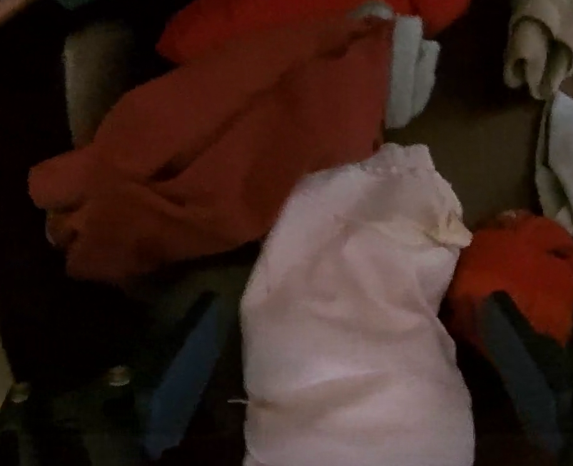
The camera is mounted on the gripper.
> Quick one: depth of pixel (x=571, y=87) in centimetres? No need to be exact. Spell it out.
Seventeen centimetres
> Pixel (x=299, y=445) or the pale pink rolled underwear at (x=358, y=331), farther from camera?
The pale pink rolled underwear at (x=358, y=331)
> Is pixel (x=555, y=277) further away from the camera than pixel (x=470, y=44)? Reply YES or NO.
NO
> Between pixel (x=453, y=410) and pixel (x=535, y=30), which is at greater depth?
Pixel (x=535, y=30)
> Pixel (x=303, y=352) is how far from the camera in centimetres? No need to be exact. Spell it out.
Twelve centimetres
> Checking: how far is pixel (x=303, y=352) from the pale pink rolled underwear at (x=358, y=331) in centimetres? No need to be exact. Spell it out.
Two centimetres
